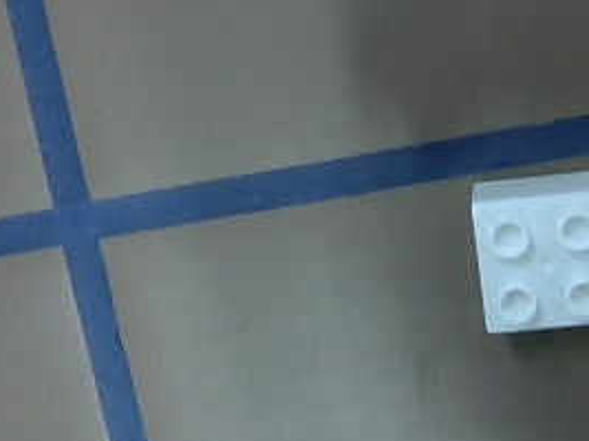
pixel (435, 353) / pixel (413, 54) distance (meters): 0.082
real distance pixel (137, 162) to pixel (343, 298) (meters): 0.066
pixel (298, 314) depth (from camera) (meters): 0.287
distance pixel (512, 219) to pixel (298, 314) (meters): 0.067
